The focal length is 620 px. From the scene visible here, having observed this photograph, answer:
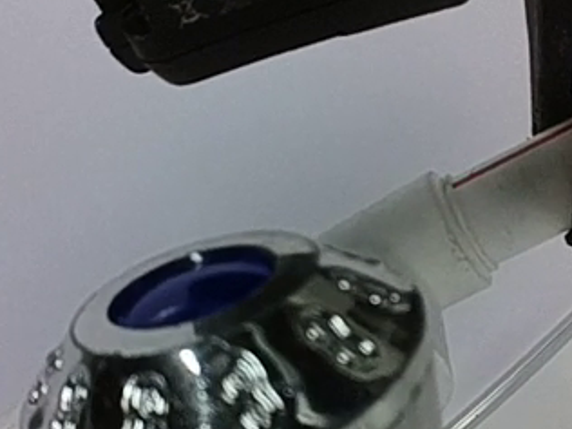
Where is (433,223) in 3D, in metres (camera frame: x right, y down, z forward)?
(0.036, 0.002, 0.149)

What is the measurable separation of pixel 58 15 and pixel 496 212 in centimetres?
44.9

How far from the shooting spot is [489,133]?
0.59 meters

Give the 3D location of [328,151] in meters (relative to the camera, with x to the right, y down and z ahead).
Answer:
(0.038, -0.057, 0.556)

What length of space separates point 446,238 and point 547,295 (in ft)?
1.83

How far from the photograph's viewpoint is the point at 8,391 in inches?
21.23

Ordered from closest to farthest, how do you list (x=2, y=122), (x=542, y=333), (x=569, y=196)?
(x=569, y=196) → (x=2, y=122) → (x=542, y=333)

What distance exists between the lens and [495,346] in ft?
2.09

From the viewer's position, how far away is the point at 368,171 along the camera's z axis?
0.57 m

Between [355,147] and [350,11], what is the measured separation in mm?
487

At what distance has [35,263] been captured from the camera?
0.52 metres

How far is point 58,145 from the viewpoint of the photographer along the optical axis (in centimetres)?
50.5

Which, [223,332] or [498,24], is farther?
[498,24]

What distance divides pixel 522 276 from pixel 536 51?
537mm

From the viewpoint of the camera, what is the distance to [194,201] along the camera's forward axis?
1.773 ft

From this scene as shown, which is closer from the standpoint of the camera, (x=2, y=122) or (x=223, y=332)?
(x=223, y=332)

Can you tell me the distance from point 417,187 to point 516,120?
485mm

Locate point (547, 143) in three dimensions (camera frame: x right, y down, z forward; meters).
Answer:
(0.064, -0.018, 0.141)

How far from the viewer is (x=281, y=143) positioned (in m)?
0.55

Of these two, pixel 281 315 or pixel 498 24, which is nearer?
pixel 281 315

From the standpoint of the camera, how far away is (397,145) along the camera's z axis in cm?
56.9

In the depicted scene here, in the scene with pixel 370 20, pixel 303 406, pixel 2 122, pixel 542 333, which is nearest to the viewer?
pixel 303 406

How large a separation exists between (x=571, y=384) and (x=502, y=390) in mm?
88
